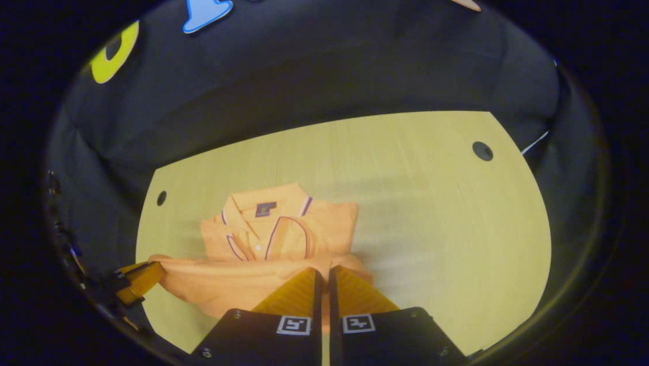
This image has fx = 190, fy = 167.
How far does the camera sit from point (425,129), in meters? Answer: 0.404 meters
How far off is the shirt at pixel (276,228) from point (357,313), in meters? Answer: 0.240 meters
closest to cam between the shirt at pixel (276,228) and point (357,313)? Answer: Point (357,313)
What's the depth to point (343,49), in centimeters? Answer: 28.1 centimeters
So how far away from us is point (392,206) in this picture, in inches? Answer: 12.4 inches
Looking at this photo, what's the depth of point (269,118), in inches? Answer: 17.4 inches
